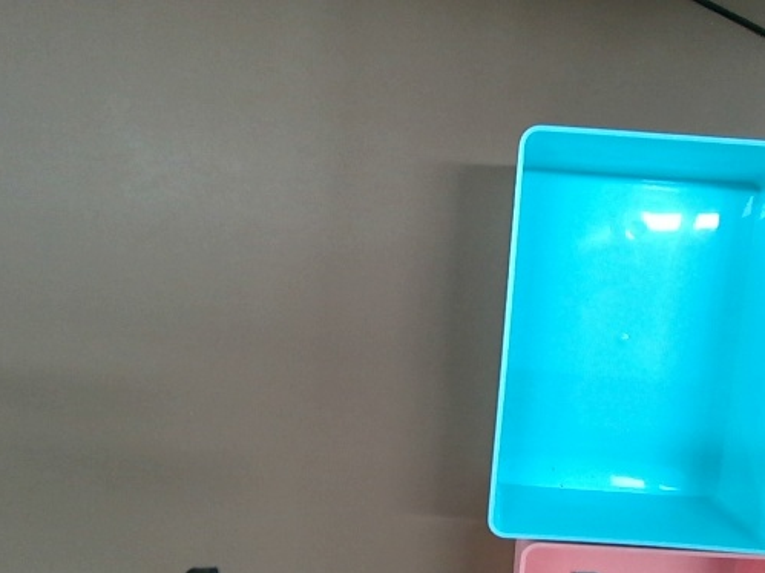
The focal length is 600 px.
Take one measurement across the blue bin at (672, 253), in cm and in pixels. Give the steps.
Physical span ≈ 32.5 cm
Edge pixels: (649, 544), (683, 136)
Apparent span = √((683 - 649)² + (544 - 136)²) = 409 px
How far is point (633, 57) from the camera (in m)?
0.52
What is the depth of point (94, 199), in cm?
54.9
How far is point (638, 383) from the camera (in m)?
0.56
